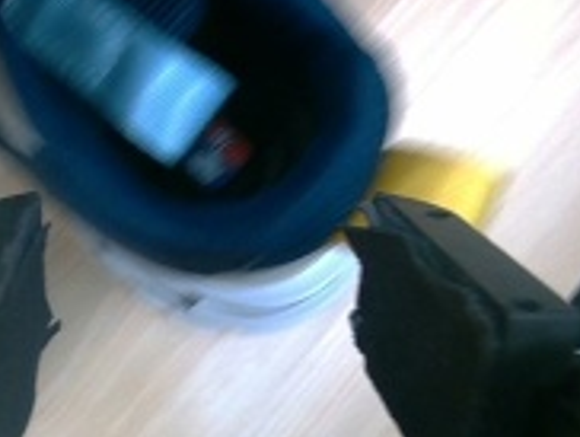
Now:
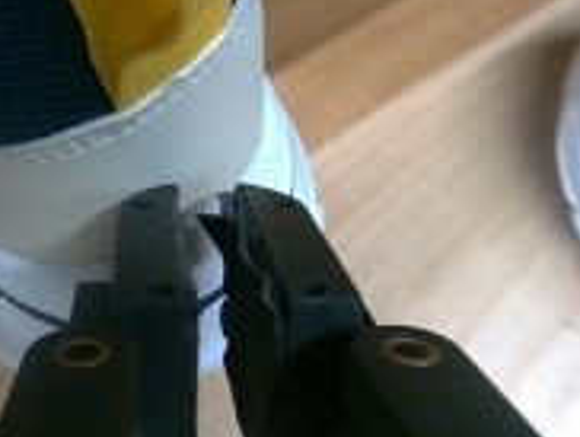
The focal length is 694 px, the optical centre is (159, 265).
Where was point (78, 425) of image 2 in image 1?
on the gripper
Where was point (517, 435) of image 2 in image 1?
on the gripper
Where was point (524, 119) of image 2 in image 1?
out of view
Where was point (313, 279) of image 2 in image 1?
on the gripper
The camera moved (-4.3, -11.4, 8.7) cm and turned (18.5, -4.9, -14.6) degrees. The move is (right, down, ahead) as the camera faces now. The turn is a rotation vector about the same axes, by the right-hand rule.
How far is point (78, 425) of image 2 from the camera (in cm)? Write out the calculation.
In image 1: it moves with the camera, so can't triangulate
Estimated depth ≈ 6.5 cm
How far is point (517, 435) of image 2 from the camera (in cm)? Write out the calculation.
In image 1: it moves with the camera, so can't triangulate
Estimated depth ≈ 6.2 cm
